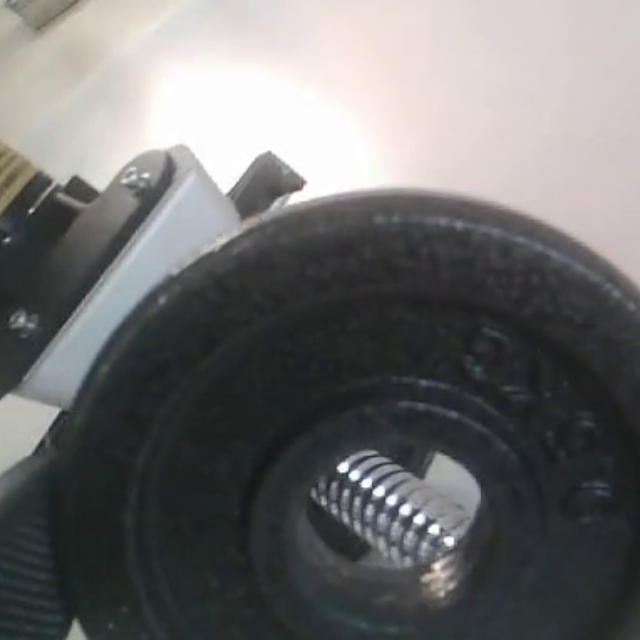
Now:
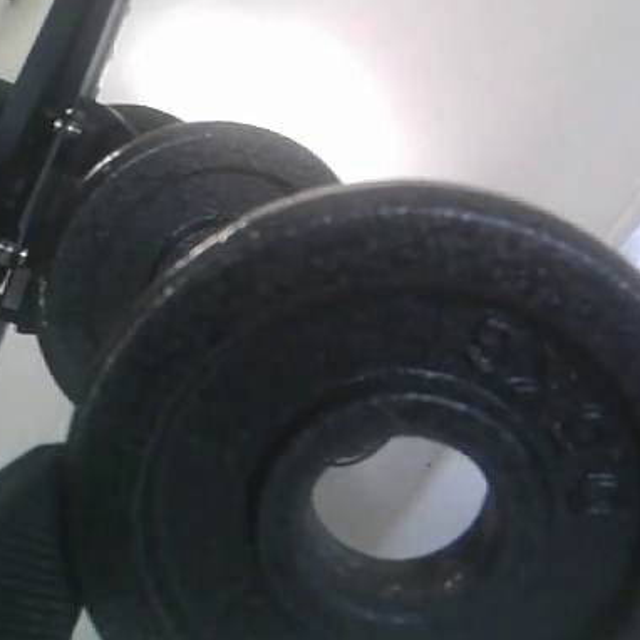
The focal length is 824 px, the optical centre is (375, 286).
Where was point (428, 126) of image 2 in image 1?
hidden
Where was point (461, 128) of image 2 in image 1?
hidden
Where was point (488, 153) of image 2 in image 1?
hidden
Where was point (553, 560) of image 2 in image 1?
on the gripper
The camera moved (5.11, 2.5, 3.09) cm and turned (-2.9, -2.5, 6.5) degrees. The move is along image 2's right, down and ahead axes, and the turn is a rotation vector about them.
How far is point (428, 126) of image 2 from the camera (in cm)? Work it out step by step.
Same point in image 1: hidden, so can't triangulate
Depth by eye ≈ 35.7 cm
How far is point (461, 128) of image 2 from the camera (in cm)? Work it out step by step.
Same point in image 1: hidden, so can't triangulate
Depth by eye ≈ 34.2 cm
